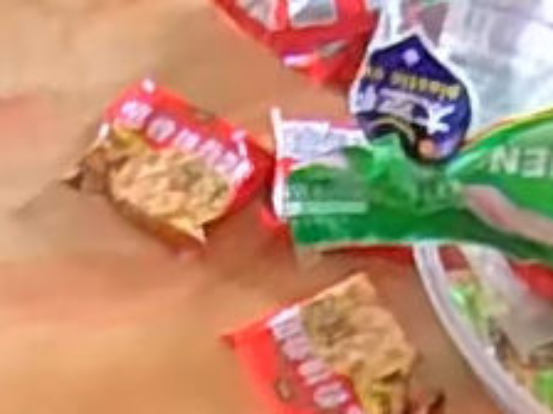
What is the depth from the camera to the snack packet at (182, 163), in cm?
78.6
